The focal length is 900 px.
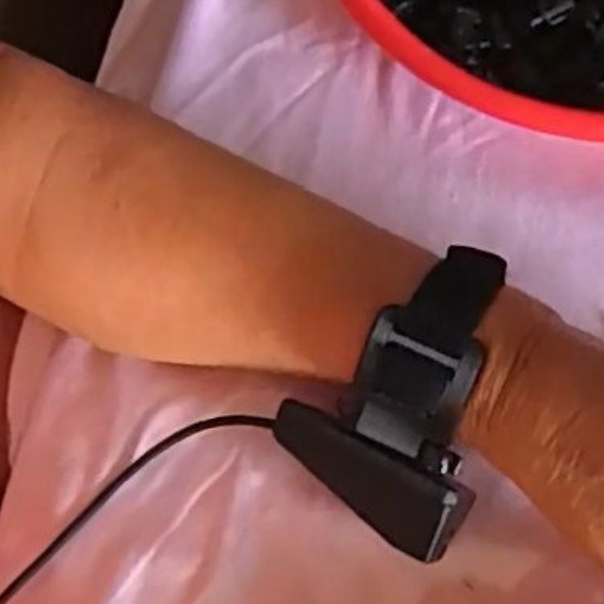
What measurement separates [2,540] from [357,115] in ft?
0.710

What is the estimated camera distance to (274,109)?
1.257ft

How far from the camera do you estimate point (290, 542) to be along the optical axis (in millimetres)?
325

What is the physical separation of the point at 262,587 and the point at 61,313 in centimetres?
12.1

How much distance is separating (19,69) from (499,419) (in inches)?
7.88

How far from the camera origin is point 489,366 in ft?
0.866

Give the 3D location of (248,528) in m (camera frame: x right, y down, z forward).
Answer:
(-0.019, 0.083, 0.328)

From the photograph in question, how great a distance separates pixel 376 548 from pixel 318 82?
7.59 inches

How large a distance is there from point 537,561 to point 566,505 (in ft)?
0.215

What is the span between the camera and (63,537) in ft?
1.100

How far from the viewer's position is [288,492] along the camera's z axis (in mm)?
330

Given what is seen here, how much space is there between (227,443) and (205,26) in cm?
18.1

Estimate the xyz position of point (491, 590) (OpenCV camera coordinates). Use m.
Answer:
(0.068, 0.103, 0.312)

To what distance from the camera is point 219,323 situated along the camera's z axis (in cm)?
30.1

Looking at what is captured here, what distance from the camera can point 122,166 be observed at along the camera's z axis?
0.999ft

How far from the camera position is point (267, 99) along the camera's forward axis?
0.384 m

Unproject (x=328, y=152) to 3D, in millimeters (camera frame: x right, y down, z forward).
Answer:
(12, -62, 379)

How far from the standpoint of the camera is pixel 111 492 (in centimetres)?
33.6
